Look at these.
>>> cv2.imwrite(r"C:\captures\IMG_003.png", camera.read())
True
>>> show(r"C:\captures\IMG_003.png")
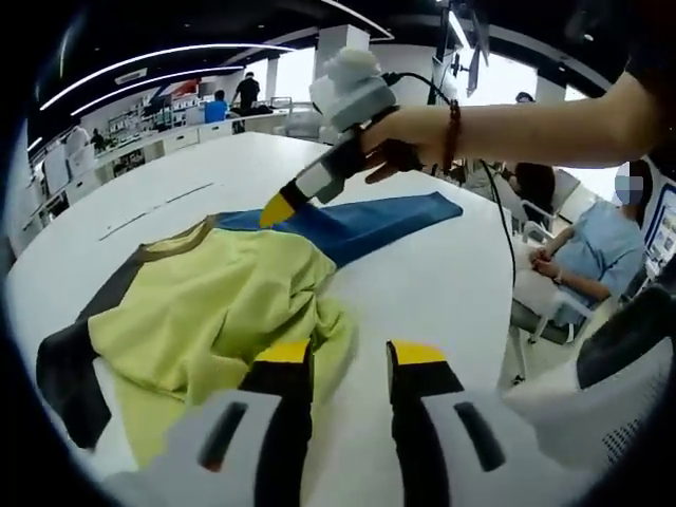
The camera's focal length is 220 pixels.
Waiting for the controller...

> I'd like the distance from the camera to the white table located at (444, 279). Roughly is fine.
About 10 inches
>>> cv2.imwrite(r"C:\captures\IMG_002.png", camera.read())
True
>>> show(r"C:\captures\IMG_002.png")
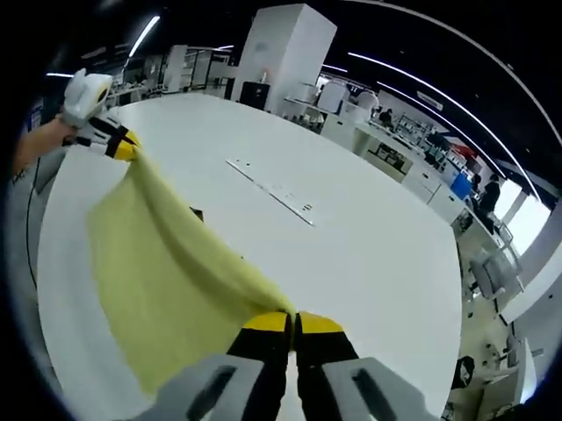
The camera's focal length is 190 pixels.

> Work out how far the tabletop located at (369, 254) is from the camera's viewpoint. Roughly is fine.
About 13 inches
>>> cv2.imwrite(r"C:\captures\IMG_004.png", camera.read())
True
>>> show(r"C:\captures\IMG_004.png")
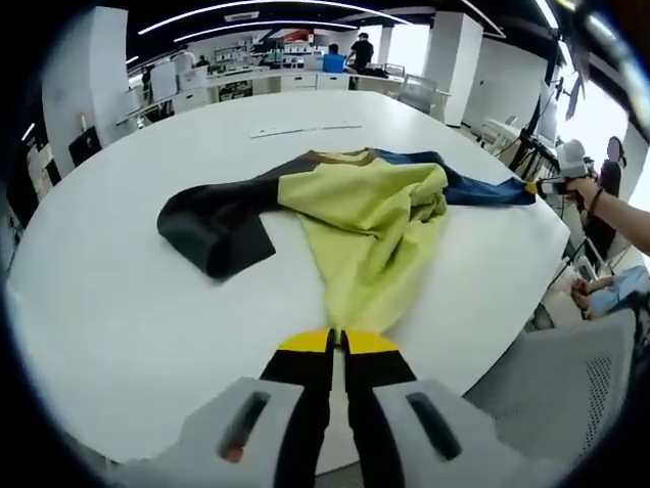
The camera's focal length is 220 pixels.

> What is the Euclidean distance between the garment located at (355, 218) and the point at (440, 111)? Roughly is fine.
About 157 inches
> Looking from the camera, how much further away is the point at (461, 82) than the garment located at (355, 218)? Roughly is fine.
About 95 inches
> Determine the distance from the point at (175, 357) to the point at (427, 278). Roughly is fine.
About 11 inches
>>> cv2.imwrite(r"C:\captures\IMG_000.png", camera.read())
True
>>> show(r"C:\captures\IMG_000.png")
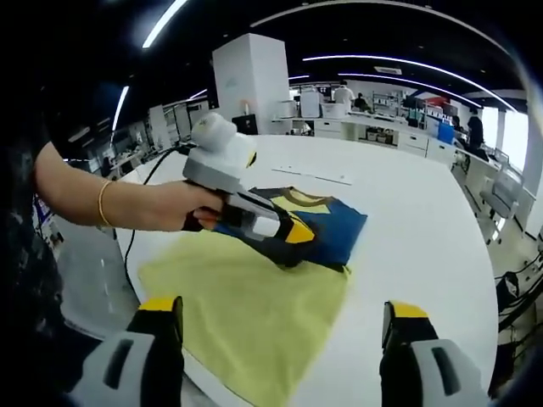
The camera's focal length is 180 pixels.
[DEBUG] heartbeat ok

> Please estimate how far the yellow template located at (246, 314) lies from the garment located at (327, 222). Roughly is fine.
About 9 inches
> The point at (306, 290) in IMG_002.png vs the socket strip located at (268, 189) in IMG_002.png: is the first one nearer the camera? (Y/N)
Y
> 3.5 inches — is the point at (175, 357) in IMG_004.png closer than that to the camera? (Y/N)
N
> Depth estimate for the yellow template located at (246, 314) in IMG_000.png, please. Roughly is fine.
About 9 inches
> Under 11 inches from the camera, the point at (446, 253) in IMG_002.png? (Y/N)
N
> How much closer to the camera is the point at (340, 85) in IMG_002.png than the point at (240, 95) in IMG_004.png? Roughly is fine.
69 inches
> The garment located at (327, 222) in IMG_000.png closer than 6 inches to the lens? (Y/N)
N
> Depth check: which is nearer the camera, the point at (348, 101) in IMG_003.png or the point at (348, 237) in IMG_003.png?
The point at (348, 101) in IMG_003.png
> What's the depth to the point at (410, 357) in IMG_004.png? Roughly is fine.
About 6 inches
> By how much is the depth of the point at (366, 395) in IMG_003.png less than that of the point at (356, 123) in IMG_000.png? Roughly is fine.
72 inches
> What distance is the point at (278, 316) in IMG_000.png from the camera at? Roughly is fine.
About 9 inches
